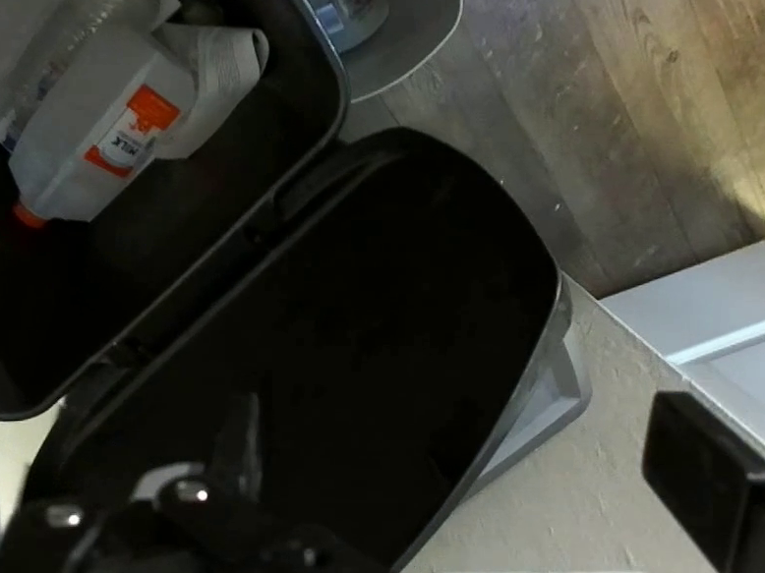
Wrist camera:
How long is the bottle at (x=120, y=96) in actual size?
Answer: 25.4 centimeters
